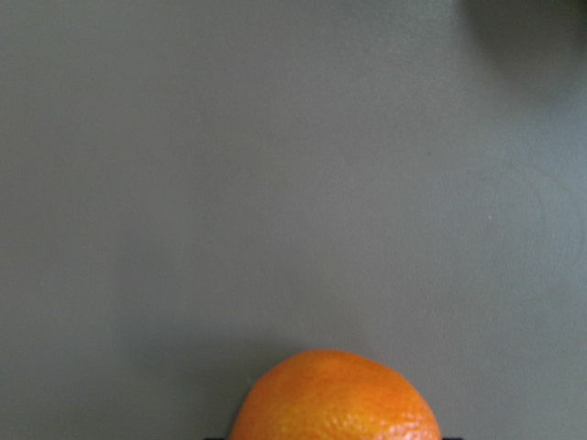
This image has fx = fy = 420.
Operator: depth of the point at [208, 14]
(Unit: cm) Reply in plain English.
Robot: The camera is separated from the point at [208, 14] by 17.7 centimeters.
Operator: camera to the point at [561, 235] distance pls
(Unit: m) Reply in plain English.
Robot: In camera coordinates, the point at [561, 235] has a depth of 0.173 meters.
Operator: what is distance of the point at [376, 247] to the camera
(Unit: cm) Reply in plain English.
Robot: The point at [376, 247] is at a depth of 17.3 centimeters.
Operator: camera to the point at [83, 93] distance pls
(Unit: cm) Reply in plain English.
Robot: The depth of the point at [83, 93] is 17.6 centimeters.
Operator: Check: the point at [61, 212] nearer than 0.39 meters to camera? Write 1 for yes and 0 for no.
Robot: 1
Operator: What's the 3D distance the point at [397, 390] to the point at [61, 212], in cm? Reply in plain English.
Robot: Straight-line distance, the point at [397, 390] to the point at [61, 212]: 14.6 centimeters.
